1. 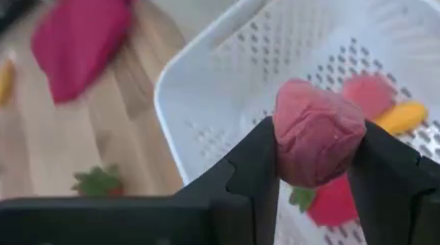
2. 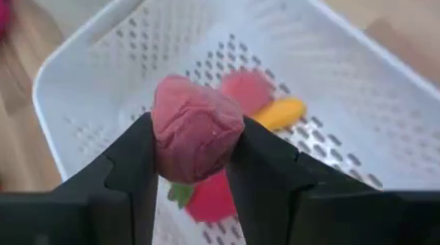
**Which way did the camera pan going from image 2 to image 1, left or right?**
left

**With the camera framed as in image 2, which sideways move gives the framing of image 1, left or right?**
left

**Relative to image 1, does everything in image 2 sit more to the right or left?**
left

